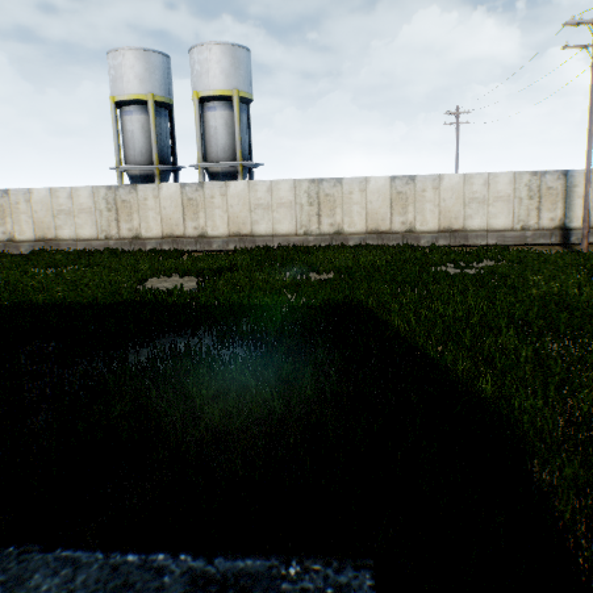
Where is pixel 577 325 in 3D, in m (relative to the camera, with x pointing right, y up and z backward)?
(6.12, -0.56, -9.11)

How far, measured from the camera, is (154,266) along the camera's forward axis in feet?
57.5

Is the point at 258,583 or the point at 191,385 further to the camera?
the point at 191,385

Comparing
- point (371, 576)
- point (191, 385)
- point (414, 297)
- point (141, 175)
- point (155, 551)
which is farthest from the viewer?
point (141, 175)

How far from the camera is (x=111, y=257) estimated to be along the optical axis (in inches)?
793

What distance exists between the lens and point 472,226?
68.5 ft

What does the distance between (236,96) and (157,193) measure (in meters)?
9.08

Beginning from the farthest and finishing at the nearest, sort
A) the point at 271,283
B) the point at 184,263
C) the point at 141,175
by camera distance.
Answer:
the point at 141,175 > the point at 184,263 > the point at 271,283

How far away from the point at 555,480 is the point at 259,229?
19.1 meters

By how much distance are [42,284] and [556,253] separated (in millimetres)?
19110

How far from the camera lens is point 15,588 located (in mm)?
3164

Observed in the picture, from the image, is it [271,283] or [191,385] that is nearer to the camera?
[191,385]

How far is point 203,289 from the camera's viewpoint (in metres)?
13.1

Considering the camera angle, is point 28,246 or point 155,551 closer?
point 155,551

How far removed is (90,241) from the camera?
23346 mm

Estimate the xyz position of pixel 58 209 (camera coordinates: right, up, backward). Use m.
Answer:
(-13.10, 4.96, -23.12)

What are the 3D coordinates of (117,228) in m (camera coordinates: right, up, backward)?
(-9.79, 3.92, -23.03)

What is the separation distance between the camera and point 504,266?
50.8 ft

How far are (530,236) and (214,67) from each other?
21.1 meters

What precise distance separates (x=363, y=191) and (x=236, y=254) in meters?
7.35

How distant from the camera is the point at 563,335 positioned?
8.64 meters

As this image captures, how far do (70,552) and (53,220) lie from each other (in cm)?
2395

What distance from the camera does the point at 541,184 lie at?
19986 mm
